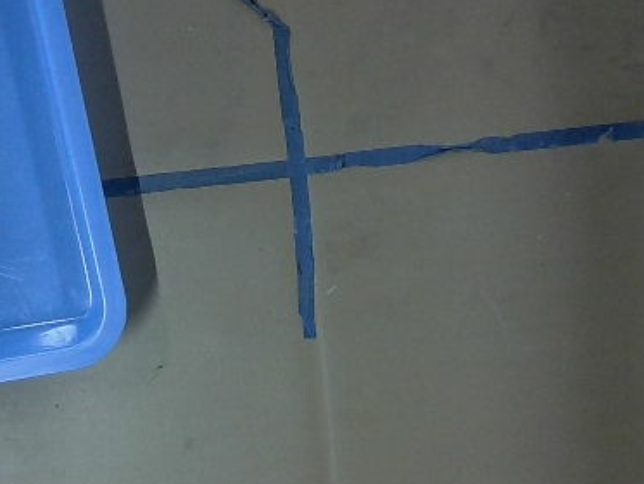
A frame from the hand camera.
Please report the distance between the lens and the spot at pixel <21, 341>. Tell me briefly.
Estimated at 46.1cm.

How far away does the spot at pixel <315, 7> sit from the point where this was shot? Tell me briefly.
Depth: 44.9cm.

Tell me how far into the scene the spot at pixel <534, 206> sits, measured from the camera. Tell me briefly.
Somewhere near 47.5cm.

